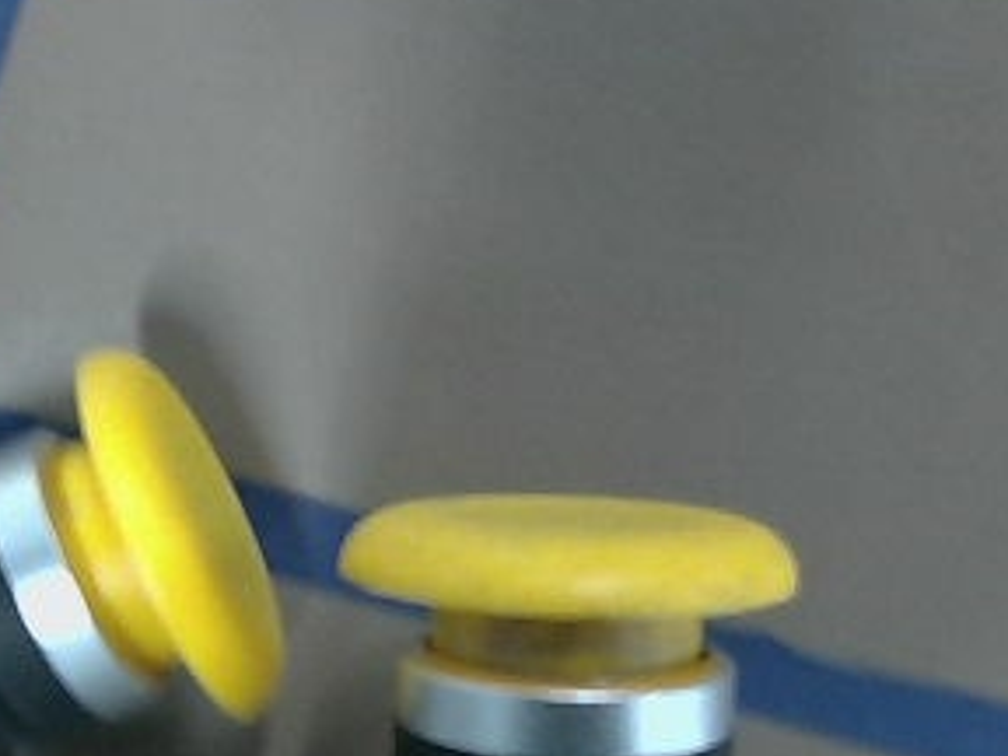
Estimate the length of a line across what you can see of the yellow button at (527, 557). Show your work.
Real span ≈ 3.8 cm
Edges: (341, 553), (796, 563)
Span in pixels = √((796 - 341)² + (563 - 553)²) = 455 px
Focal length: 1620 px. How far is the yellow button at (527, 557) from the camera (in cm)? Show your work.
Distance from the camera = focal length · real span / span in pixels = 1620 · 3.8 / 455 = 13.5 cm
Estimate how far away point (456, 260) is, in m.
0.179
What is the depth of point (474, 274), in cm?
17.9
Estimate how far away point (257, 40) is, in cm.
17.6
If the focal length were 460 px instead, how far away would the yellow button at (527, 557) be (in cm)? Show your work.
Distance from the camera = focal length · real span / span in pixels = 460 · 3.8 / 455 = 3.8 cm
